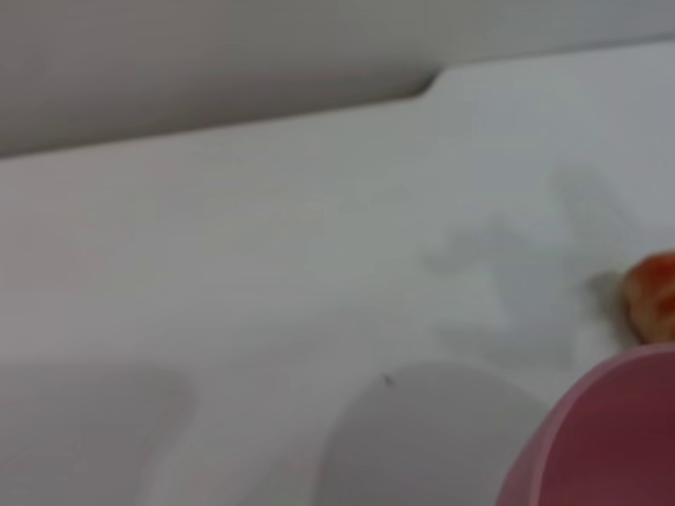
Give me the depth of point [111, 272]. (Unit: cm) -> 28.4 cm from the camera.
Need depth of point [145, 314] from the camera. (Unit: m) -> I'd estimate 0.278 m.
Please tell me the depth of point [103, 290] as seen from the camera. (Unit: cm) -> About 27.8 cm from the camera.
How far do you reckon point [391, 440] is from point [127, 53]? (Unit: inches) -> Roughly 8.4 in.
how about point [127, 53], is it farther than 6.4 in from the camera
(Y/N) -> Y
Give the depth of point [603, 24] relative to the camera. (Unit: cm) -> Depth: 48.8 cm.
